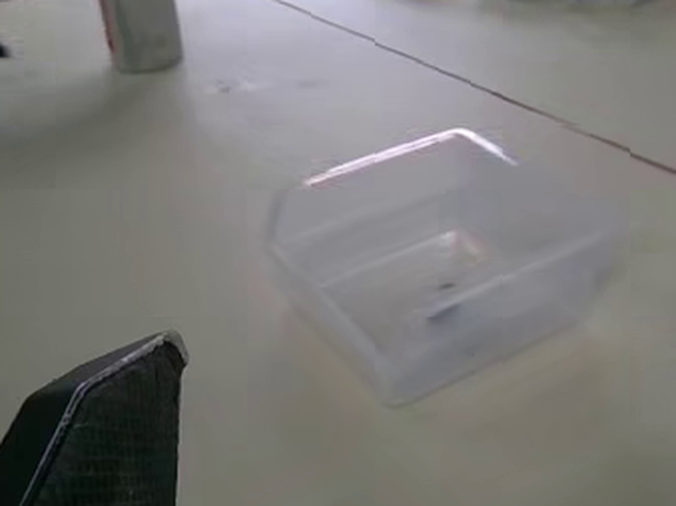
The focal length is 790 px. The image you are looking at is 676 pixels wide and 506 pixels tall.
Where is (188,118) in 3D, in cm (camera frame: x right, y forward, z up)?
(-8.9, 47.3, 8.0)

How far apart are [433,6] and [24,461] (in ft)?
1.98

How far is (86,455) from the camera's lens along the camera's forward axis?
7.3cm

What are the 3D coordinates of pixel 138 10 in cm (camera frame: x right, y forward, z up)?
(-13.1, 52.5, 16.0)

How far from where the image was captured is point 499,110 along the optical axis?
1.487 feet

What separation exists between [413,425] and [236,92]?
311 mm

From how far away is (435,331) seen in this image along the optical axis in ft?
0.86

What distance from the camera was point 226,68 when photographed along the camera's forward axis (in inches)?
21.01

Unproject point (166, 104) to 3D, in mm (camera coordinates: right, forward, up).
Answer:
(-106, 490, 92)

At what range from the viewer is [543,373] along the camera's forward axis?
262 millimetres

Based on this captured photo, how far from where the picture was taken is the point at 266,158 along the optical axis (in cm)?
42.3

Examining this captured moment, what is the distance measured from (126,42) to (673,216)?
0.37 metres

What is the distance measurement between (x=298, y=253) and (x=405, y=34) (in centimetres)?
30.9

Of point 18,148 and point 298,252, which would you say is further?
point 18,148

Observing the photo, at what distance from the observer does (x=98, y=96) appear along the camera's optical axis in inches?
19.76

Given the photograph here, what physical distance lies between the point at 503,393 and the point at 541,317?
0.04 metres

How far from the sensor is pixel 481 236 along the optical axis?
33.6cm

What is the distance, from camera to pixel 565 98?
18.08 inches

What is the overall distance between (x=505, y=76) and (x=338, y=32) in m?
0.15
